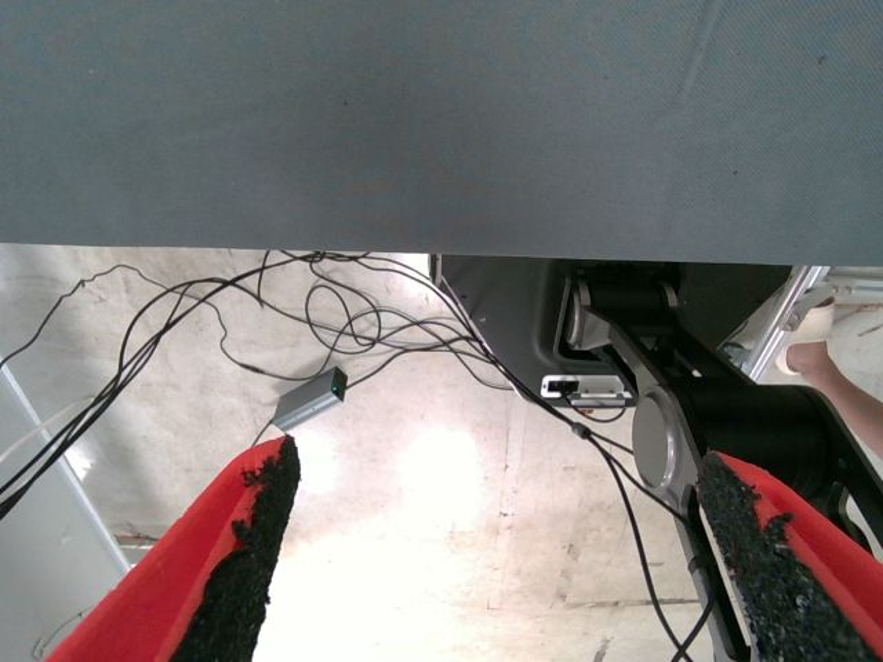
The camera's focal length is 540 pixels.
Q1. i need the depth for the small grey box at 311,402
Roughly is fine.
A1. 1.39 metres.

